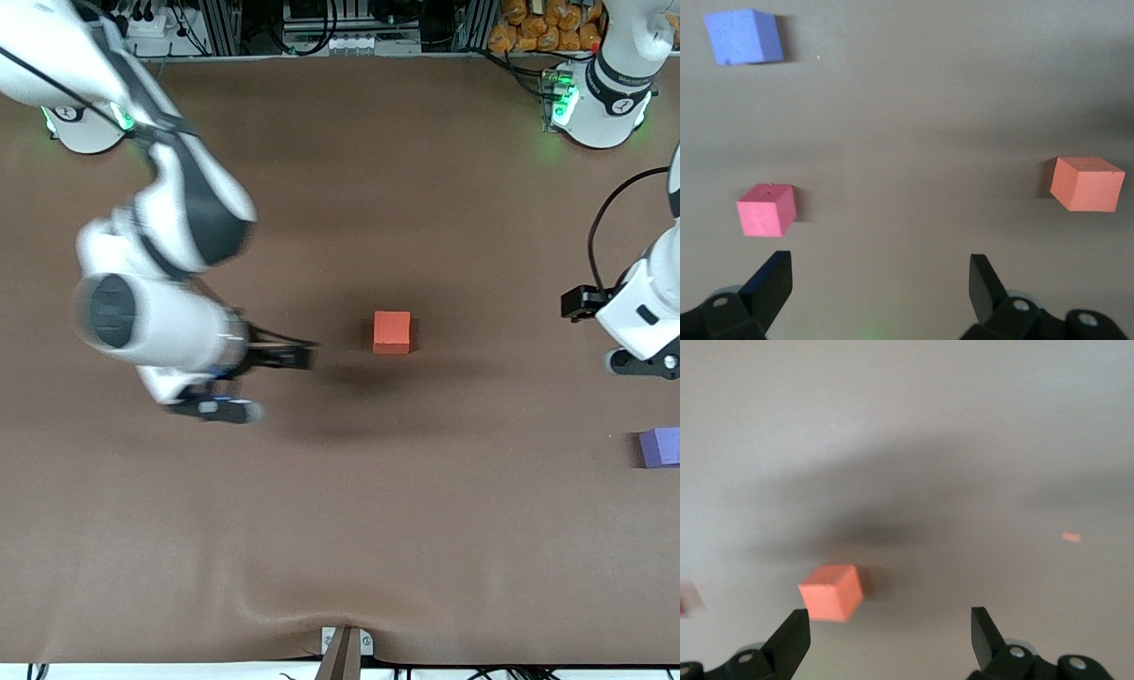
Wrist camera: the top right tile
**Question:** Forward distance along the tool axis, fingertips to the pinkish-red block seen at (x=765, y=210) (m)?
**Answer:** Around 0.272 m.

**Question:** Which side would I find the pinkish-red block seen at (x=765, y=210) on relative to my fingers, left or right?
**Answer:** Left.

